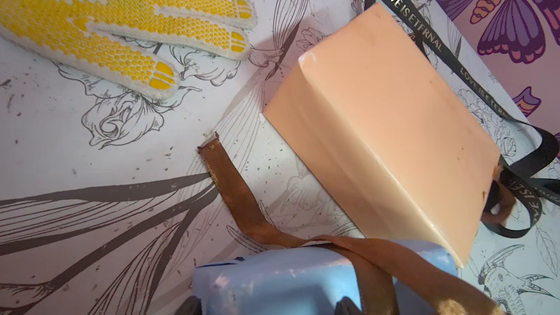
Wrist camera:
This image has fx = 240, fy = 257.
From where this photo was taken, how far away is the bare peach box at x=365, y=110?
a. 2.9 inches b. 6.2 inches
b
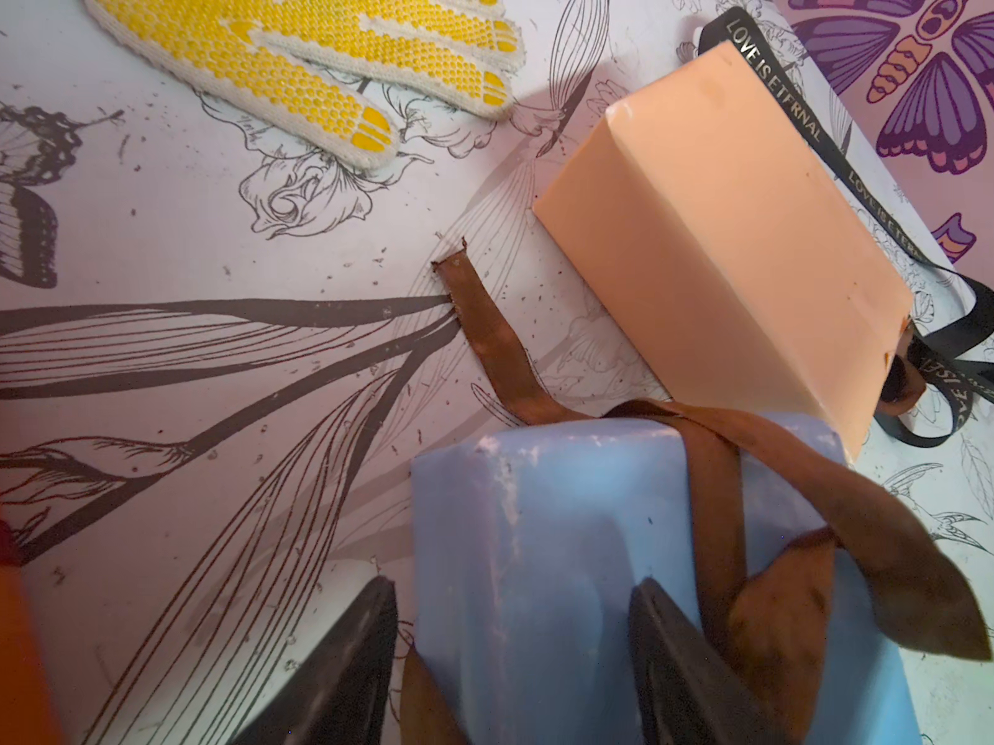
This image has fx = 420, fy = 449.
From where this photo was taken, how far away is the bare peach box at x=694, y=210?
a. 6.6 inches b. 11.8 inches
a
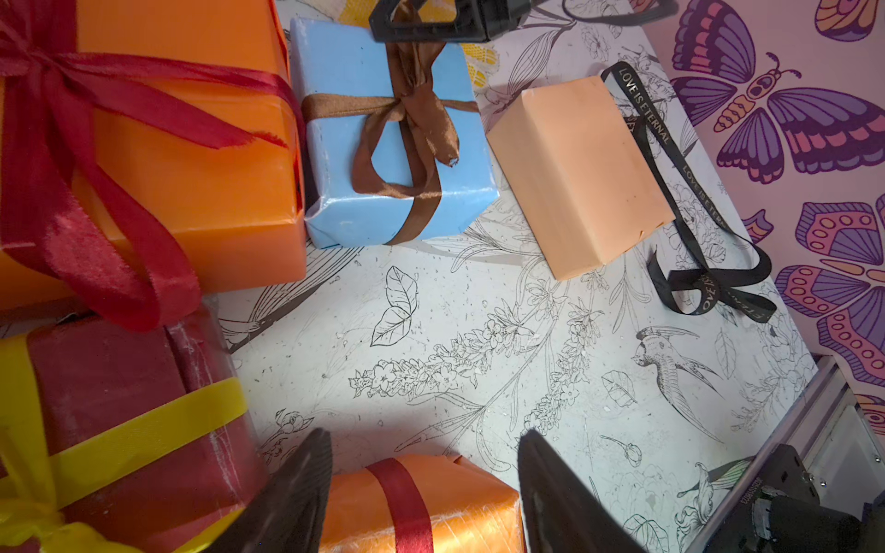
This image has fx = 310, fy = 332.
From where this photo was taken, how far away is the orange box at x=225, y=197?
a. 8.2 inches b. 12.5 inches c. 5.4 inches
c
